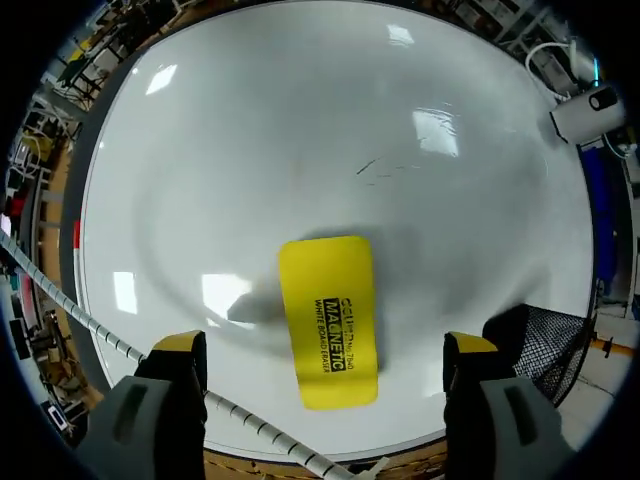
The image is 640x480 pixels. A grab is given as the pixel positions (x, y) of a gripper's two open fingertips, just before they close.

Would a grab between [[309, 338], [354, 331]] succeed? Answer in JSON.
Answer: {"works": false, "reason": "too_narrow"}

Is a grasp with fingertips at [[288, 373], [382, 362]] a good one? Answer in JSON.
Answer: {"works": true}

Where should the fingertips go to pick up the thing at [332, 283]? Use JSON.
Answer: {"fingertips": [[277, 329], [384, 317]]}

